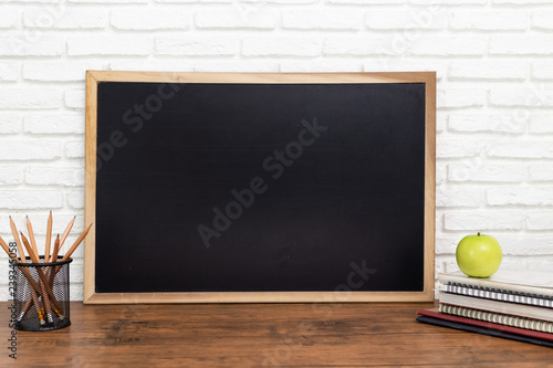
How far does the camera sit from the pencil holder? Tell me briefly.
It's 3.8 feet away.
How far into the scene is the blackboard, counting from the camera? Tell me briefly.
Roughly 4.3 feet from the viewpoint.
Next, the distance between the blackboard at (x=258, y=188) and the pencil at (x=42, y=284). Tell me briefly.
Estimated: 1.3 feet.
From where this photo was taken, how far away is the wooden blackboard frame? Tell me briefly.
It's 4.4 feet away.
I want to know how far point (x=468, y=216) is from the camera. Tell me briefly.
Depth: 4.5 feet.
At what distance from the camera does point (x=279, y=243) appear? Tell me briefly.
Close to 4.3 feet.
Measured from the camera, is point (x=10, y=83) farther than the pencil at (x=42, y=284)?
Yes.
